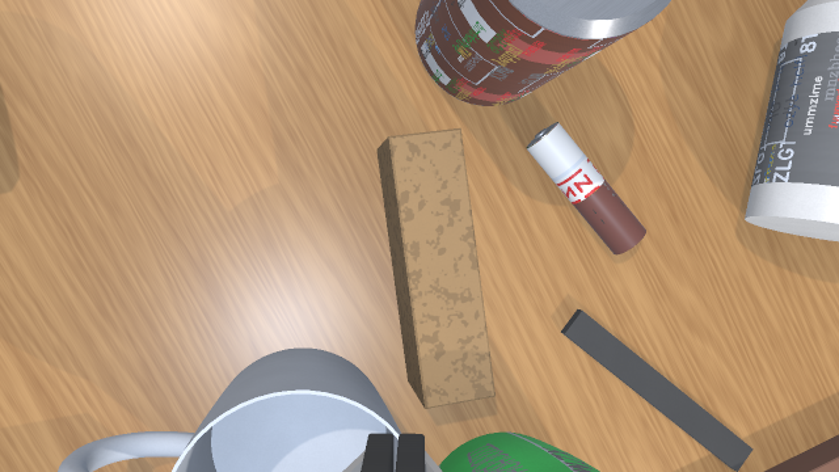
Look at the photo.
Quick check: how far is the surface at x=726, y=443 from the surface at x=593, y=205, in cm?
13.7
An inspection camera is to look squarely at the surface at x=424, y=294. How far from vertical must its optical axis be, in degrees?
0
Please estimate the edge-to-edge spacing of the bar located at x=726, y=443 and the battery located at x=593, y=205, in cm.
3.0
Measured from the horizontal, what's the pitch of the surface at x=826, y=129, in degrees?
49
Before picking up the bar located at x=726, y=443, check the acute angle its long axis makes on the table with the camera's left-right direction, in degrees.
38
